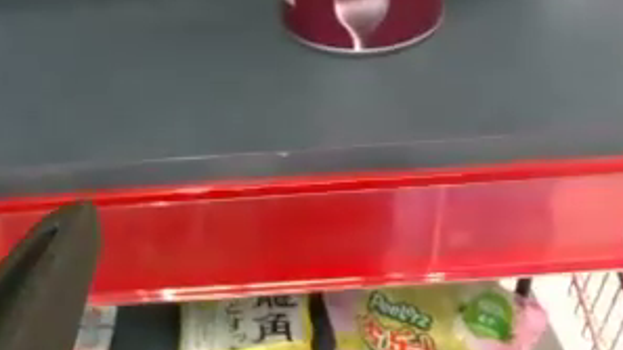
Between point (460, 26) and point (118, 283), the lens is nearest to point (118, 283).
The range from the camera to point (45, 338) is 0.095 meters.
Point (194, 189) has a depth from the camera of 0.259 meters.
